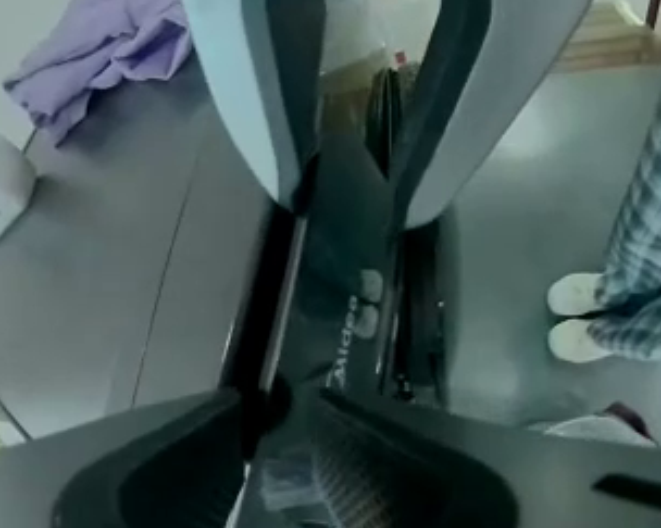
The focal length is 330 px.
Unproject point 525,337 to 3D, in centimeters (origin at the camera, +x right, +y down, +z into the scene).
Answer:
(53.9, 20.9, 86.8)

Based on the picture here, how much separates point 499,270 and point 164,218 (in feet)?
3.272

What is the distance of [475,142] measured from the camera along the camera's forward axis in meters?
0.083

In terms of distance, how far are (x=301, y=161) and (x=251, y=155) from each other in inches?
0.69

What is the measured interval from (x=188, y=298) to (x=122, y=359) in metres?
0.046

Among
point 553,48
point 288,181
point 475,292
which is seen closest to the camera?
point 553,48

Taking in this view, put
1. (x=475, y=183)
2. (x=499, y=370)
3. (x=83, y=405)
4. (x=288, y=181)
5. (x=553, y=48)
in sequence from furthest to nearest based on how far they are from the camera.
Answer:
(x=475, y=183) > (x=499, y=370) > (x=83, y=405) > (x=288, y=181) > (x=553, y=48)

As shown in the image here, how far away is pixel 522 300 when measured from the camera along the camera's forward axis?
2.965 ft

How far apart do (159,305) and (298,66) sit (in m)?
0.111

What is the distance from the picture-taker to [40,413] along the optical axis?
141mm

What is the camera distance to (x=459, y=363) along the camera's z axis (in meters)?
0.910

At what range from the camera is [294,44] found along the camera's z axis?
0.282 ft

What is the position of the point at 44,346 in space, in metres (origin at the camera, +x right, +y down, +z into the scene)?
(-0.176, 0.058, 0.158)

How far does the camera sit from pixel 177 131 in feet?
0.561

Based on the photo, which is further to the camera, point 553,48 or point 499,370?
point 499,370

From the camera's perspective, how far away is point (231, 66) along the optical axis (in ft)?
0.265

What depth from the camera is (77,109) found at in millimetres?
245

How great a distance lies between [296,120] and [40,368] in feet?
0.692

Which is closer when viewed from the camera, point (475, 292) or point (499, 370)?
point (499, 370)

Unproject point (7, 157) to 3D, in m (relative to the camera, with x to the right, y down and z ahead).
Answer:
(-0.319, -0.101, 0.220)

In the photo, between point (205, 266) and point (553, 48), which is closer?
point (553, 48)

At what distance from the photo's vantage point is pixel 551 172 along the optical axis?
98.5cm

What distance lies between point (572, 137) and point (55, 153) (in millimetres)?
1390
